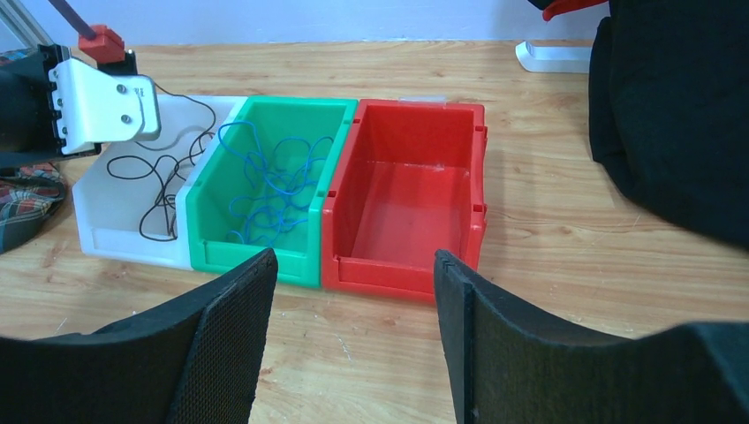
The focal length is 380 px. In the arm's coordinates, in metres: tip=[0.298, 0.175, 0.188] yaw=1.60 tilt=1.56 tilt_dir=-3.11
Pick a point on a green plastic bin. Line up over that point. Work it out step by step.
Green plastic bin: at (284, 117)
Where the gripper would land: (391, 385)
Gap right in the image ≈ -0.100 m
Gap up in the image ≈ 0.249 m
Image right, in the arm's axes = (cos(yaw), sin(yaw)) = (cos(1.60), sin(1.60)) = (-0.029, 1.000)
Image up, in the arm's axes = (-sin(yaw), cos(yaw)) = (-1.000, -0.029)
Move = gap right · image right + gap up · image up = -0.100 · (-0.029, 1.000) + 0.249 · (-1.000, -0.029) = (-0.246, -0.107) m
New position = tip + move = (0.298, 0.175) + (-0.246, -0.107) = (0.052, 0.068) m
Distance to move = √((-0.246)² + (-0.107)²) = 0.268 m
Lined up before the move (within 0.02 m)? 0.268 ≥ 0.02, so no
